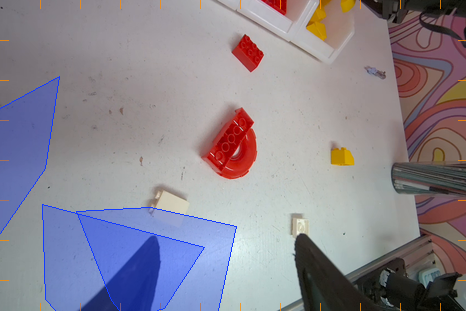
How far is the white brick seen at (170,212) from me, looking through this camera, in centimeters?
23.1 centimetres

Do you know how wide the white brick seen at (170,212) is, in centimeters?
4.4 centimetres

